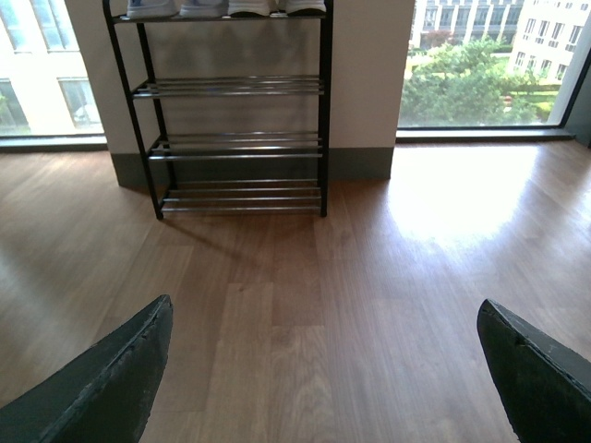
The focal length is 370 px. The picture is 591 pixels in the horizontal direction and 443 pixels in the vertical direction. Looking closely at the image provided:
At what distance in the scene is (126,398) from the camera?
7.6cm

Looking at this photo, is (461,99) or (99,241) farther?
(461,99)

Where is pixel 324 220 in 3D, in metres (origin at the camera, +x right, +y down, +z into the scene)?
(0.084, -0.017, 1.077)

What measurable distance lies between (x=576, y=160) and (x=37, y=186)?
2026 millimetres

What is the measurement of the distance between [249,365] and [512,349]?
0.638m

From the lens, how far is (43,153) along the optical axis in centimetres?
150.3

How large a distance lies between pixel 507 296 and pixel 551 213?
1.587 ft

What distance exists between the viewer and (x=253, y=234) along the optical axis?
1009mm

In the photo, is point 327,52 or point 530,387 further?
point 327,52

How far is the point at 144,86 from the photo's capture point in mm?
1022

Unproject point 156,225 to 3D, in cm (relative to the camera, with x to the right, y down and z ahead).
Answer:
(-39.7, -0.1, 104.8)

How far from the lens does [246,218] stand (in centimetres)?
108.6

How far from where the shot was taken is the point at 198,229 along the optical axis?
40.57 inches

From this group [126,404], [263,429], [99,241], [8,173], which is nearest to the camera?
[126,404]

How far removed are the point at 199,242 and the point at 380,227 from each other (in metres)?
0.501

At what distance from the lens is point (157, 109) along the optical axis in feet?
3.632

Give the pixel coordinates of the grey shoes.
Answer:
(223, 8)

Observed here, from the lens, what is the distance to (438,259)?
0.916 meters
